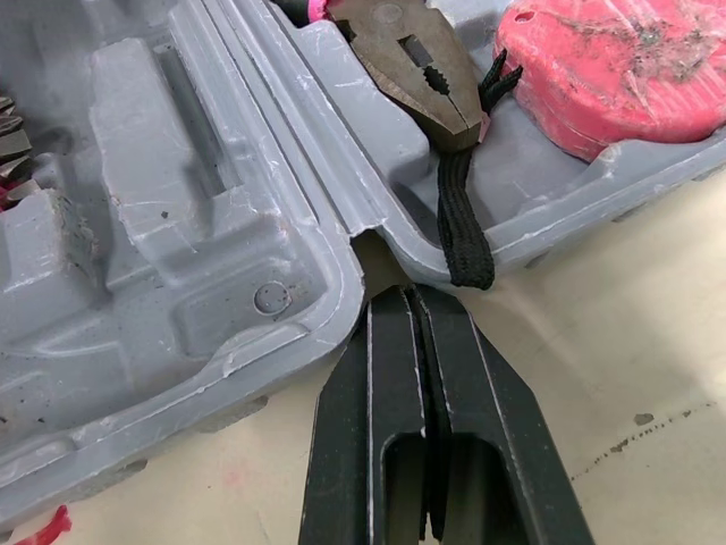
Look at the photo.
<question>Estimate depth: the point at (165, 317).</question>
<answer>9.9 cm, roughly.</answer>
<question>Let me know the depth of the point at (681, 75).</question>
<answer>The depth is 10.1 cm.</answer>
<question>Depth to the point at (336, 396), please.</question>
<answer>6.8 cm.</answer>
<question>What's the straight distance from the point at (455, 50) over to the point at (165, 317)?</question>
<answer>Roughly 9.7 cm in a straight line.</answer>
<question>Estimate depth: the point at (692, 432).</question>
<answer>Roughly 9.5 cm.</answer>
<question>What depth would a depth sensor at the camera report for the point at (641, 427)?</question>
<answer>9.6 cm from the camera.</answer>
<question>what is distance between the point at (336, 396) and the point at (641, 427)</question>
<answer>Close to 7.3 cm.</answer>
<question>What is the distance between the camera and the point at (455, 50)?</question>
<answer>That's 11.4 cm.</answer>
